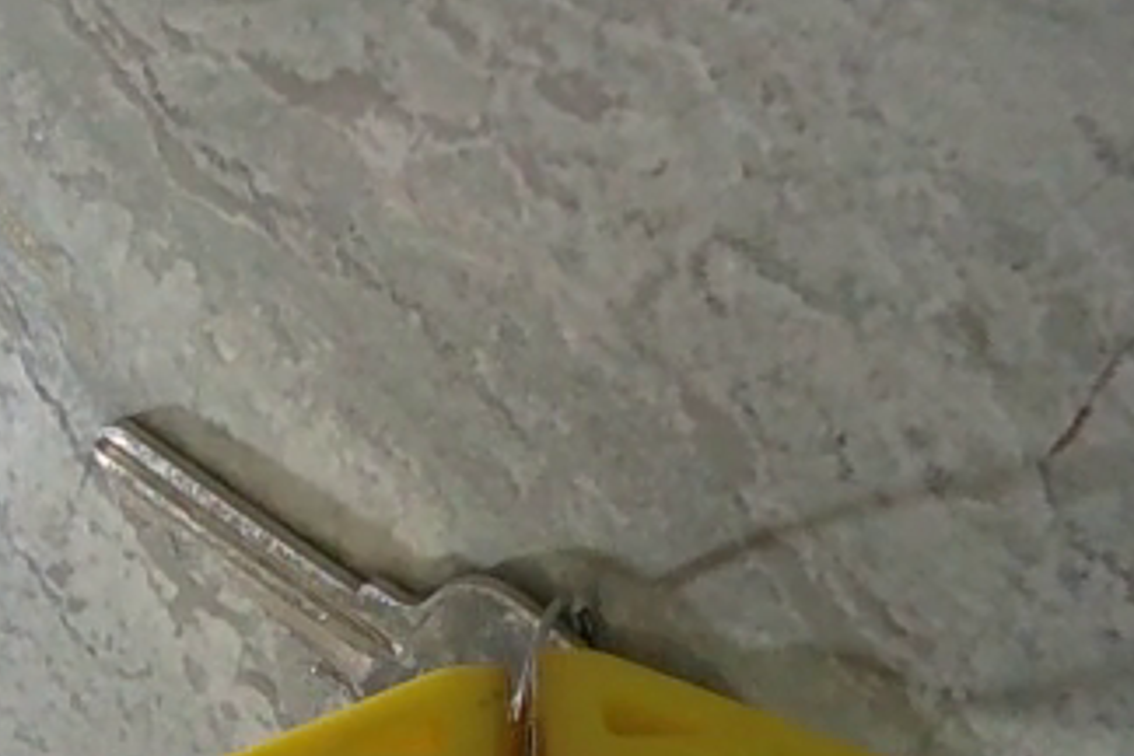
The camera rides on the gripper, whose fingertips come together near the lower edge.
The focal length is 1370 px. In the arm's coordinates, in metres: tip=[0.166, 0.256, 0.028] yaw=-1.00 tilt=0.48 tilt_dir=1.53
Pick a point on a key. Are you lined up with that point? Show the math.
Key: at (383, 635)
Spot straight below the gripper: (598, 627)
Gap right in the image ≈ -0.019 m
Gap up in the image ≈ -0.005 m
Image right, in the arm's axes = (cos(yaw), sin(yaw)) = (cos(-1.00), sin(-1.00)) = (0.540, -0.841)
Image up, in the arm's axes = (-sin(yaw), cos(yaw)) = (0.841, 0.540)
Move = gap right × image right + gap up × image up = -0.019 × (0.540, -0.841) + (-0.005) × (0.841, 0.540) = (-0.014, 0.013) m
Goal = tip + move = (0.166, 0.256) + (-0.014, 0.013) = (0.152, 0.269) m
Distance to move = √((-0.014)² + 0.013²) = 0.019 m
Lined up (within 0.02 m)? 0.019 < 0.02, so yes
